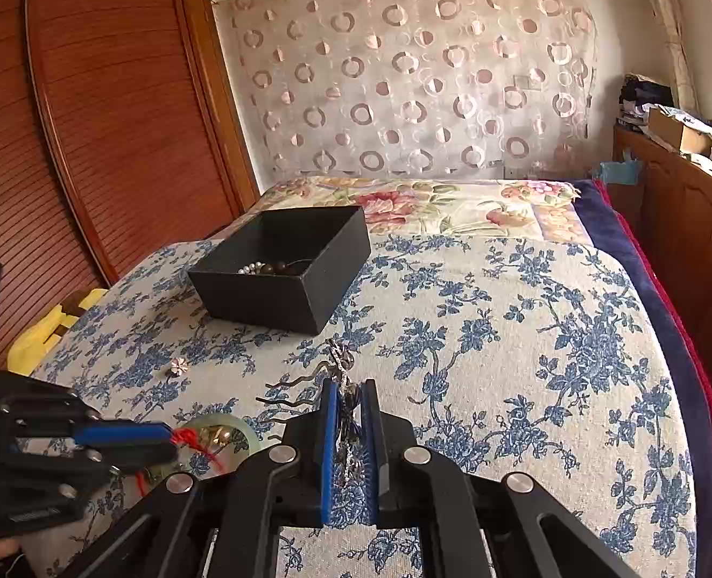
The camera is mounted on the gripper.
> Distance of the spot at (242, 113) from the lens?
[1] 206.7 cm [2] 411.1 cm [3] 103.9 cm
[1]
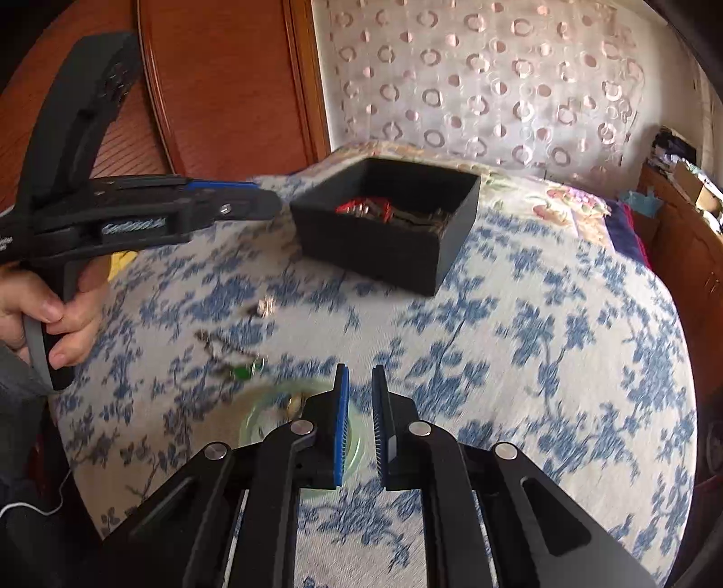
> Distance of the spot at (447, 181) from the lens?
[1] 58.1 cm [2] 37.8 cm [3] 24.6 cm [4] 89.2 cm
[3]
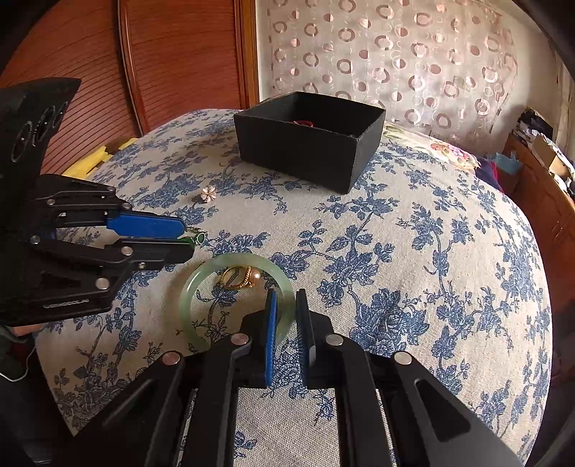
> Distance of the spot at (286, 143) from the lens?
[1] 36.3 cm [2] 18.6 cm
[2]
